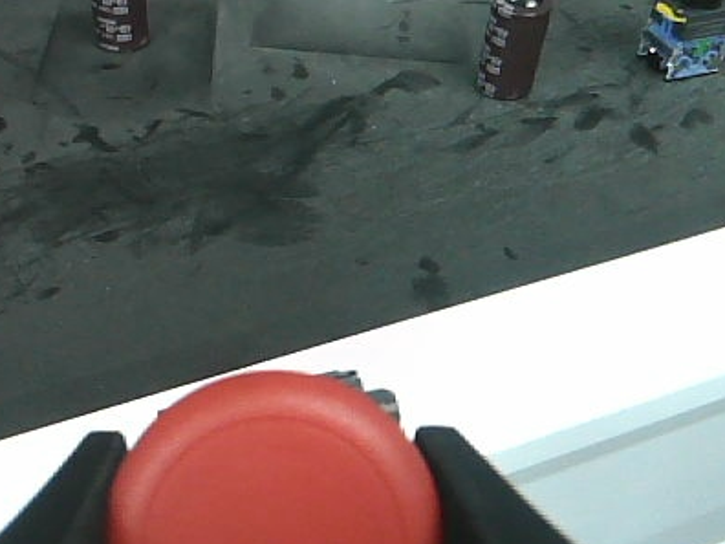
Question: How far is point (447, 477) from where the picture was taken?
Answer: 4.1 inches

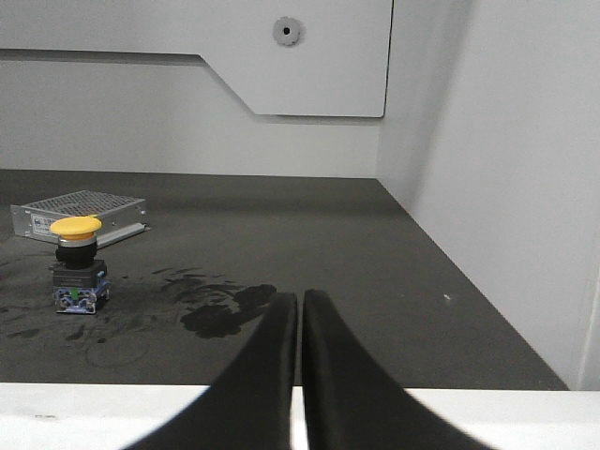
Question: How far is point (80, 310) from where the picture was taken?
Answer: 15.4 inches

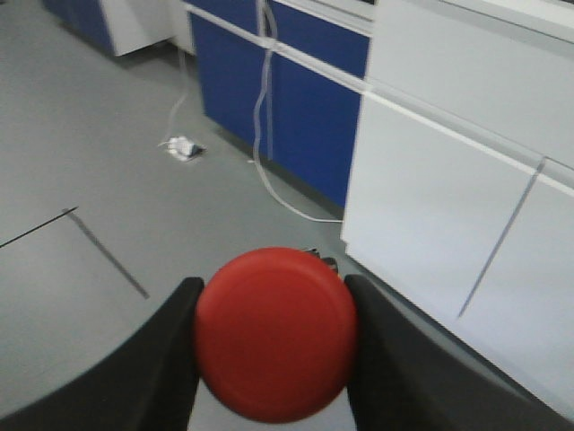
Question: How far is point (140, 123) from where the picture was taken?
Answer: 71.6 inches

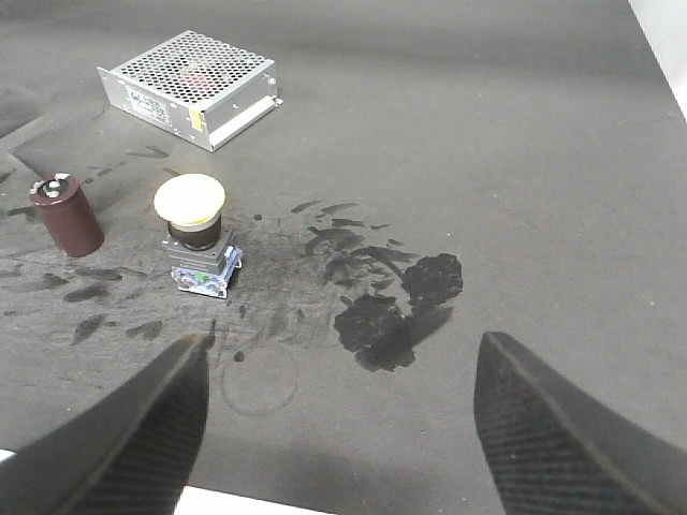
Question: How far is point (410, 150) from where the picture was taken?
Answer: 17.9 inches

